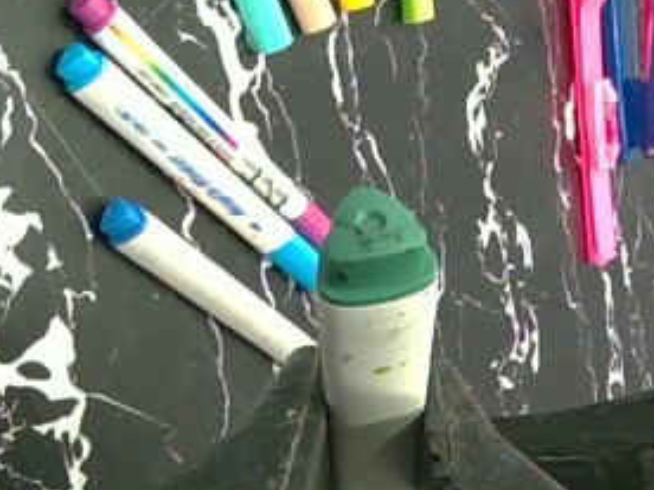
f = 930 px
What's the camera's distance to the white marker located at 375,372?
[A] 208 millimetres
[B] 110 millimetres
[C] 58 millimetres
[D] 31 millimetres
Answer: [B]
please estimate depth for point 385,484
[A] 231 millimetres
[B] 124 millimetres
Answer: [B]
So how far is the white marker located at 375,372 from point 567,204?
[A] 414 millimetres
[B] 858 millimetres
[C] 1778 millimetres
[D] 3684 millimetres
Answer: [A]
